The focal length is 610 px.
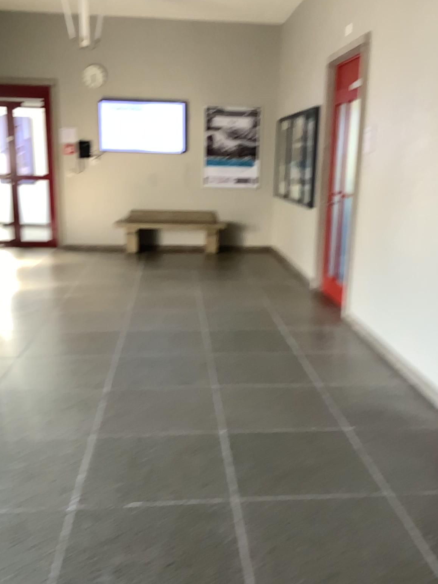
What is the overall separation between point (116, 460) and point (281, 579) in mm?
1131

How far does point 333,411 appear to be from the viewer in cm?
358

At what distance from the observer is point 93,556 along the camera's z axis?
2241mm

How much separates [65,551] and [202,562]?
0.52 metres

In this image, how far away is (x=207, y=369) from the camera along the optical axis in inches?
170

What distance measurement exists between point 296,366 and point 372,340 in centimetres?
82

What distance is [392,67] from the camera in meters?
4.48

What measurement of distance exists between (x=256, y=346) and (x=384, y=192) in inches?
60.6

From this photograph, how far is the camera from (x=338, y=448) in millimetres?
3106

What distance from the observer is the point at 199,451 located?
3073mm

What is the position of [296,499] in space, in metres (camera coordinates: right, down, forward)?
(0.34, 0.91, 2.62)

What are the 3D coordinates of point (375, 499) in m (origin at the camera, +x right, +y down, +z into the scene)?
(0.69, 0.91, 2.63)

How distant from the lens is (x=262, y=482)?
2768 millimetres

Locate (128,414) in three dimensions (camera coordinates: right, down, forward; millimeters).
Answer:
(-524, 708, 3518)

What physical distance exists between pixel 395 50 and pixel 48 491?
374cm

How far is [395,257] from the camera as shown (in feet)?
14.4

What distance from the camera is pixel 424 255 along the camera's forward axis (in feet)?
12.7
